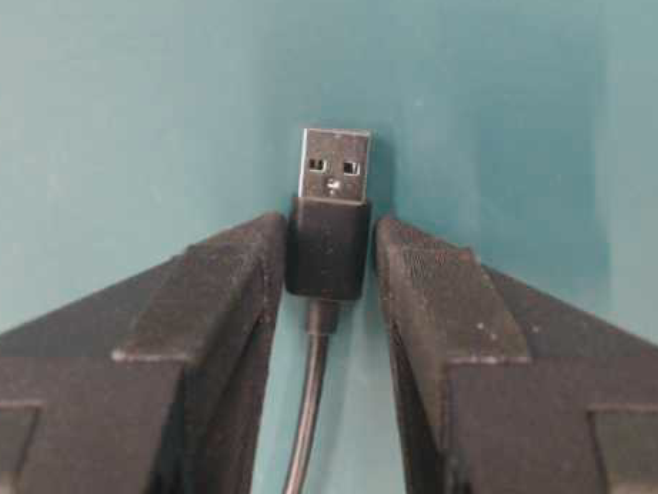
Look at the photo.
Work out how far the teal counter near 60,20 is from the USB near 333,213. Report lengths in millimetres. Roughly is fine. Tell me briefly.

Roughly 55 millimeters.

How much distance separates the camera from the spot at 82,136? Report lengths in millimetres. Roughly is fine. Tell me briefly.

It's about 154 millimeters away.

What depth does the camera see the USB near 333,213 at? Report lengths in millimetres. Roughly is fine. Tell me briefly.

I'd estimate 161 millimeters.

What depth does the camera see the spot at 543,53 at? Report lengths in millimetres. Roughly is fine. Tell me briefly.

Roughly 145 millimeters from the viewpoint.

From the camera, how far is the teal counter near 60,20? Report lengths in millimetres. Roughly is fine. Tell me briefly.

150 millimeters.

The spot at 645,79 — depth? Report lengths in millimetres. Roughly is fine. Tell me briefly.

Looks like 144 millimeters.

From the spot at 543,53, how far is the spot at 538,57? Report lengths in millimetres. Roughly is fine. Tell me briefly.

Around 1 millimeter.

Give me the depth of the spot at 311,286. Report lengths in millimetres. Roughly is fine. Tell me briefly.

Approximately 162 millimeters.

